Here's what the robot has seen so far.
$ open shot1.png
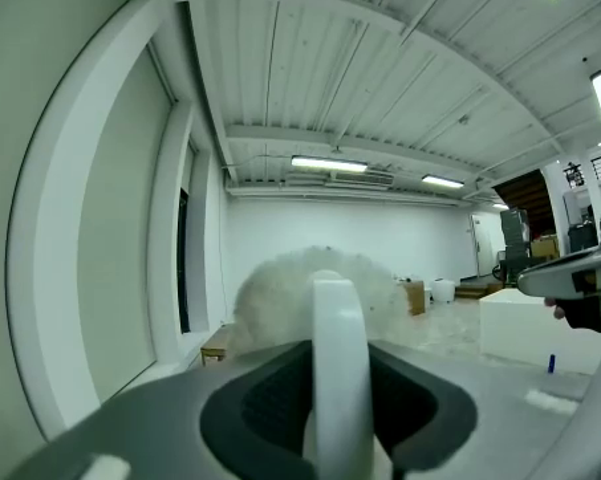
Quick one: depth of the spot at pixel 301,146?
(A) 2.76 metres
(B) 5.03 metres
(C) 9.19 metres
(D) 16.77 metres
A

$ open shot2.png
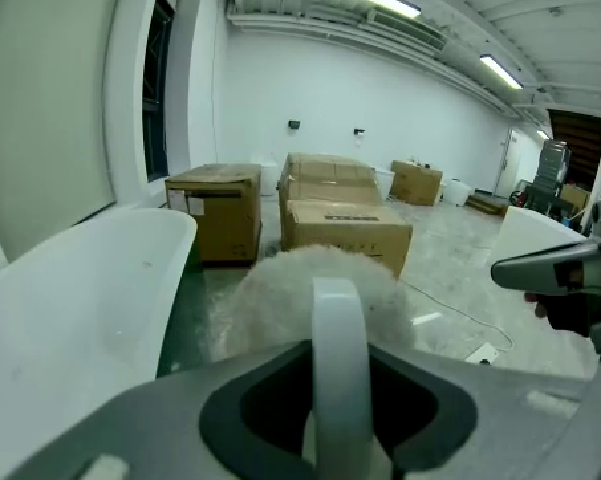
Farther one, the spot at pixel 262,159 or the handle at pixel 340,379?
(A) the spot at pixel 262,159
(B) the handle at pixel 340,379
A

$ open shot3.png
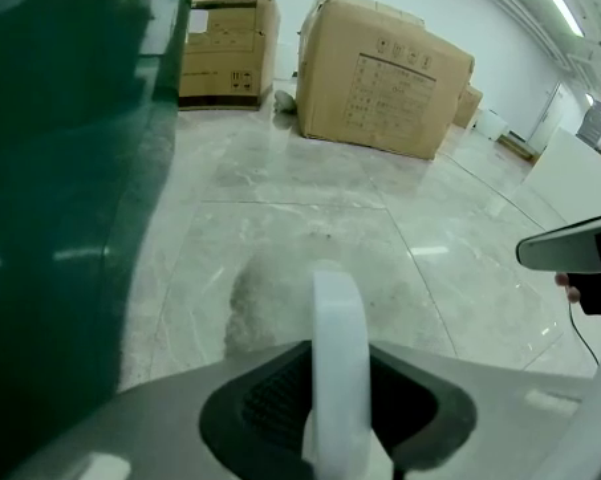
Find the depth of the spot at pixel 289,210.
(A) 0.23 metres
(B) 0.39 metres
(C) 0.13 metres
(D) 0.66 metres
B

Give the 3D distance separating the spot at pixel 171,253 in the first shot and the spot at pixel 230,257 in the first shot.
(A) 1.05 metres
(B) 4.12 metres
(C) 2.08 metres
C

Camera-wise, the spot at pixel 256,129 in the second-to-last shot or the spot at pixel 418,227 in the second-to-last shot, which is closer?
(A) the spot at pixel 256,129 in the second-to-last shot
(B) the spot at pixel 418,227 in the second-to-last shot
B

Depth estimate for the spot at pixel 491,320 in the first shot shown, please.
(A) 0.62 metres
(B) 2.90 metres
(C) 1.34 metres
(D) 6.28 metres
C

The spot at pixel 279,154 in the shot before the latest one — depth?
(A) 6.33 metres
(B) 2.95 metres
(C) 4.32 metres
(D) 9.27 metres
B

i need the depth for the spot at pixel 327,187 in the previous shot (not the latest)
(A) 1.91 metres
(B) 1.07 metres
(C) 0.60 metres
B

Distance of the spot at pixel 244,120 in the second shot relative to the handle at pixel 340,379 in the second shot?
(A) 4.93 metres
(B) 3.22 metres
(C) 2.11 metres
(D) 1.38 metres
B

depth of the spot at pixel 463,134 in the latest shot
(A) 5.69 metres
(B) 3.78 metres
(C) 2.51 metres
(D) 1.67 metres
D

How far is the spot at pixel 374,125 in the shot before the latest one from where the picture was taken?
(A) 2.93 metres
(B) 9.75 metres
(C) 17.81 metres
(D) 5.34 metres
A

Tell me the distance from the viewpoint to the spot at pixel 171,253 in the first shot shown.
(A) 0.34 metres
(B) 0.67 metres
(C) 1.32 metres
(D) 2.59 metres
C

